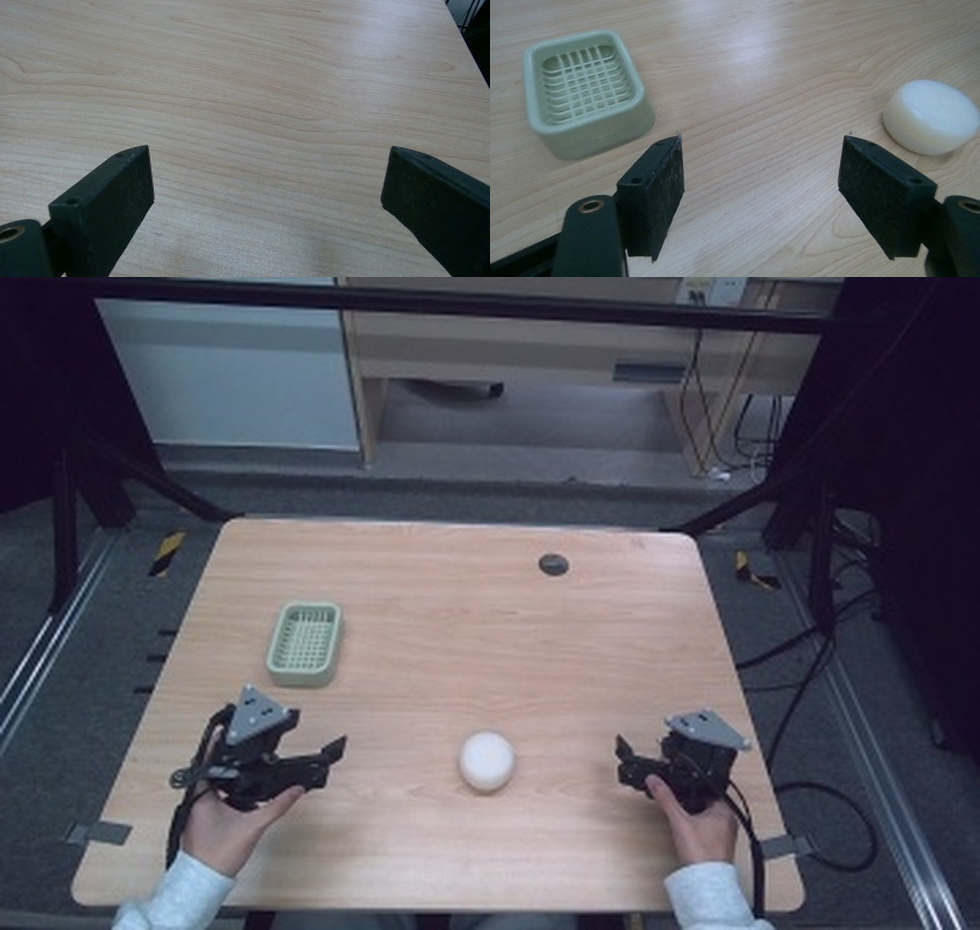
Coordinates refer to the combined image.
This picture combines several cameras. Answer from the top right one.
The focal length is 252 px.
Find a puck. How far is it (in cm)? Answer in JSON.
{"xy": [932, 115], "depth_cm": 19.8}
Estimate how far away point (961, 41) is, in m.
0.331
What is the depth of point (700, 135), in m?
0.219
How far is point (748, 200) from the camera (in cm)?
18.6
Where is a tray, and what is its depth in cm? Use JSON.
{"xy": [585, 91], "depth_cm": 21.7}
